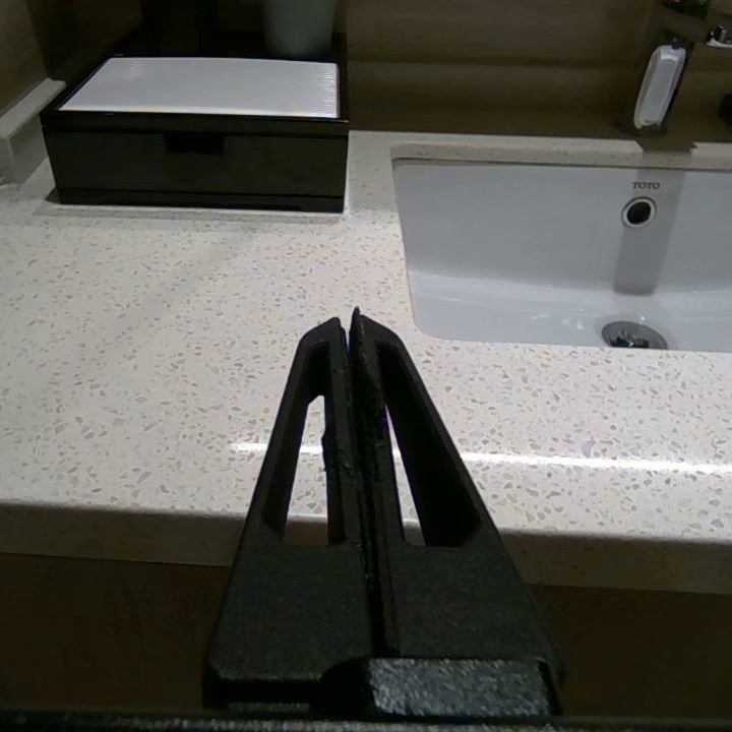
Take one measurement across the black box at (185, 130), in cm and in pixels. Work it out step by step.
Physical size ≈ 21.2 cm
Edge pixels: (44, 137), (347, 123)
Apparent size = √((347 - 44)² + (137 - 123)²) = 303 px
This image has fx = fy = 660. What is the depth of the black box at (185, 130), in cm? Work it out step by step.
Distance = focal length × physical size / apparent size = 660 × 21.2 / 303 = 46.2 cm
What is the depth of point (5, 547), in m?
0.301
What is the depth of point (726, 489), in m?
0.286
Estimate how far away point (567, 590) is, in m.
0.296
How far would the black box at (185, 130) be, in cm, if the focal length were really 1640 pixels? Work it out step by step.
Distance = focal length × physical size / apparent size = 1640 × 21.2 / 303 = 114.7 cm
